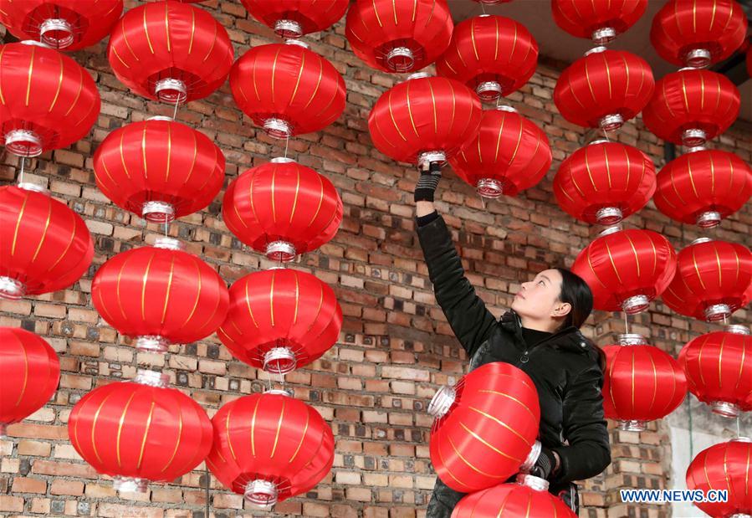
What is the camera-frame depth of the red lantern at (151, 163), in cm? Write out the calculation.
Opposite edges: (92, 167), (225, 167)
Actual size across the line of sight ≈ 37.5 cm
Size in pixels = 225 − 92 = 133 px
Focal length ≈ 880 px
Distance from the camera = focal length × actual size / size in pixels = 880 × 37.5 / 133 = 248.1 cm
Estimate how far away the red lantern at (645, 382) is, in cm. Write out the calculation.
Opposite edges: (636, 334), (636, 431)
Actual size across the line of sight ≈ 33.4 cm
Size in pixels = 431 − 334 = 97 px
Distance from the camera = focal length × actual size / size in pixels = 880 × 33.4 / 97 = 303.0 cm
